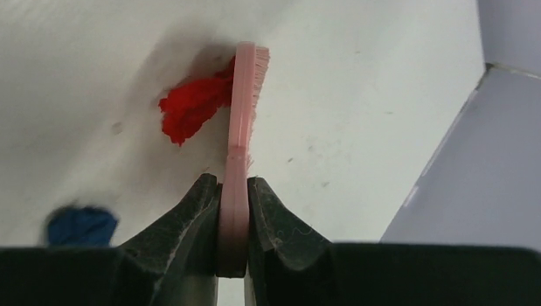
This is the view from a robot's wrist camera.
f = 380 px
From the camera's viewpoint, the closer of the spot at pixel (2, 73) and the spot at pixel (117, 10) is the spot at pixel (2, 73).
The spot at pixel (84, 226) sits twenty-one centimetres from the camera.
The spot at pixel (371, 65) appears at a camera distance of thirty-eight centimetres.
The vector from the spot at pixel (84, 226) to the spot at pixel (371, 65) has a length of twenty-nine centimetres.
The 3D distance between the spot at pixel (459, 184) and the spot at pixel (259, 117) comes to forty-three centimetres.
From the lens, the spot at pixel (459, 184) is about sixty centimetres away.
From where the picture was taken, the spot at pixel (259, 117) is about twenty-nine centimetres away.
